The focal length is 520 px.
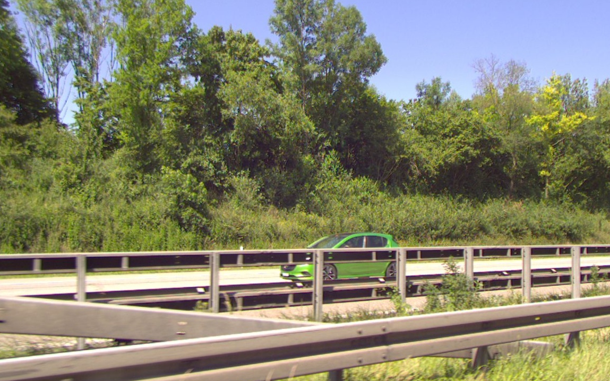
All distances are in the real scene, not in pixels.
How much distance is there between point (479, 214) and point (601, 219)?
1880 cm

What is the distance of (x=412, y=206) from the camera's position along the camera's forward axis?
3599 cm

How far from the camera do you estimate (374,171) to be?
40.6m

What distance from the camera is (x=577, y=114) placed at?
49269 mm

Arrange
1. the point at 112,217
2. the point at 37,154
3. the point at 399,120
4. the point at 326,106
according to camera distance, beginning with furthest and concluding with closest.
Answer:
the point at 399,120 > the point at 326,106 > the point at 37,154 > the point at 112,217

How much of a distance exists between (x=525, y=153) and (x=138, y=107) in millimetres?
33200

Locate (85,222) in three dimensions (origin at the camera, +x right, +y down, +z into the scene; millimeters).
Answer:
(-10336, 1433, 24290)

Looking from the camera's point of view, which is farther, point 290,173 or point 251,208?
point 290,173

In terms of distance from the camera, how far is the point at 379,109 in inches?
1606

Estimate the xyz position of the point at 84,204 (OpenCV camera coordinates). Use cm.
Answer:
(-1105, 66, 2590)

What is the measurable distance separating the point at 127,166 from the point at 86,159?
7.52ft

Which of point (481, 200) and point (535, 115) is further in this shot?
point (535, 115)

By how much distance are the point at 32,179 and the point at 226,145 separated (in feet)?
40.6

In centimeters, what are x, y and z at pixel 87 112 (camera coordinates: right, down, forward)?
(-1345, -461, 3225)

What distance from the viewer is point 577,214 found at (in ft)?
145

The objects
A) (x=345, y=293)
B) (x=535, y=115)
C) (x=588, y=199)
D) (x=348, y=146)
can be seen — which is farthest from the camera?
(x=588, y=199)

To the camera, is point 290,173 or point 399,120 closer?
point 290,173

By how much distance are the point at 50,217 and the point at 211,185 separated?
1129cm

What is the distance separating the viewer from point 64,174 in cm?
2716

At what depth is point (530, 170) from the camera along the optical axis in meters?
51.4

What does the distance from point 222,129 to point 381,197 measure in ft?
39.3

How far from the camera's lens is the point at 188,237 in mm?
26150

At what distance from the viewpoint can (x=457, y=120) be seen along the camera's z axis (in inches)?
1690
